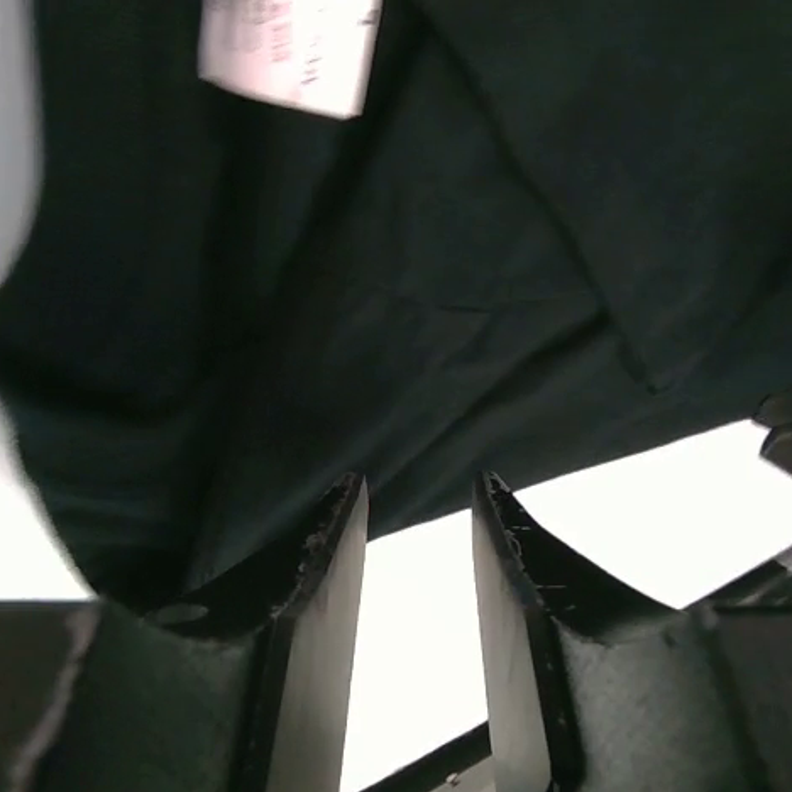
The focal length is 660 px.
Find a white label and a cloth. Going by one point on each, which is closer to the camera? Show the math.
White label: at (288, 51), depth ≈ 11.0 cm
Cloth: at (554, 220), depth ≈ 16.7 cm
Comparison: 11.0 < 16.7
Answer: white label
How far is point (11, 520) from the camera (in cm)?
14.0
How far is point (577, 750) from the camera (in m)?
0.06
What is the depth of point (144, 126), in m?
0.11
